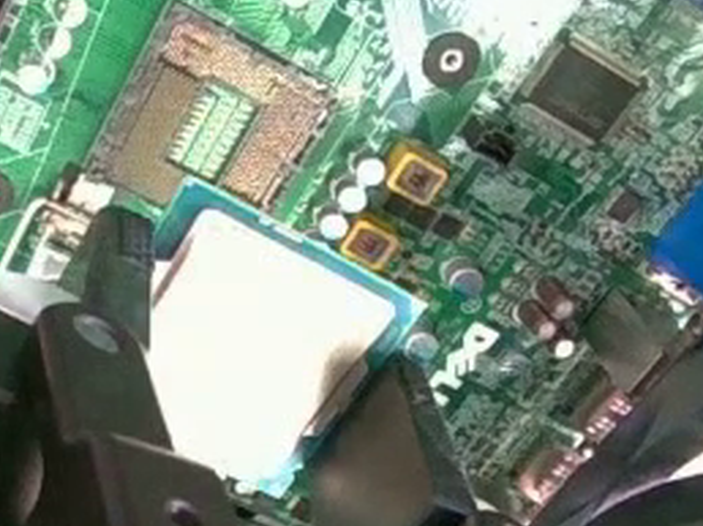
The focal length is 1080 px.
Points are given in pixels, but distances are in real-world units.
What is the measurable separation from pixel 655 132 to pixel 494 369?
2.66 inches

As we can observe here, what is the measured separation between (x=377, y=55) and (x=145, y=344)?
0.141 metres

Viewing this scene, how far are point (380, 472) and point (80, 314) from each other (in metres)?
0.049

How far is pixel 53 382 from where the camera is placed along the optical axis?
0.097 metres

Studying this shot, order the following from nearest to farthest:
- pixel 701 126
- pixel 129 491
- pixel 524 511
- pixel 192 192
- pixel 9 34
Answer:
1. pixel 129 491
2. pixel 192 192
3. pixel 9 34
4. pixel 701 126
5. pixel 524 511

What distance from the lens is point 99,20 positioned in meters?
0.233

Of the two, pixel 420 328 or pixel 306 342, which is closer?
pixel 306 342

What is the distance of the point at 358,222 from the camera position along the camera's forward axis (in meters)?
0.253

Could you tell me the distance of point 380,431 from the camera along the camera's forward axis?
0.148 m

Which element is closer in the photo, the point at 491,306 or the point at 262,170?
the point at 262,170

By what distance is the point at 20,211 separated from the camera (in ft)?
0.812

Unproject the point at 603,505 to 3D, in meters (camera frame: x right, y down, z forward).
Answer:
(0.053, 0.052, 0.236)

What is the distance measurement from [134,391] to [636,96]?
0.181 m

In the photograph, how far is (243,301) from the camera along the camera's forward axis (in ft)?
0.485

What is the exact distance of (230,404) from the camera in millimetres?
153

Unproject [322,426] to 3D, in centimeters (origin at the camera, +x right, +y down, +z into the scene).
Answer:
(-0.4, 2.4, 15.8)

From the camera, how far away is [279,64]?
0.793 ft
